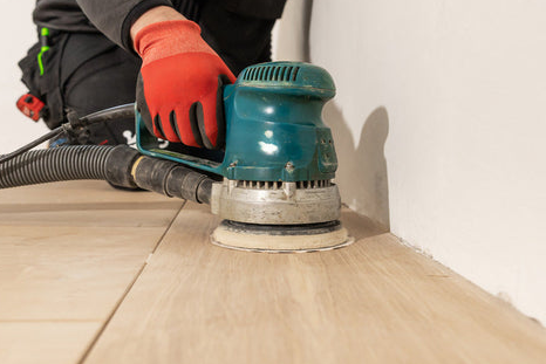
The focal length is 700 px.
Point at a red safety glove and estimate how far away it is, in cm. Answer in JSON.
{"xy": [181, 84], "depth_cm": 77.3}
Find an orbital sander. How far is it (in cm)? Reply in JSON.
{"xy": [272, 163], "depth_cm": 72.4}
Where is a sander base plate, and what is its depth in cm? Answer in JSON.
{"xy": [281, 237], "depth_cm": 73.1}
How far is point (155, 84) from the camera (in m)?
0.795
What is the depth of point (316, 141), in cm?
73.9
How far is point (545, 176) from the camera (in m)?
0.508
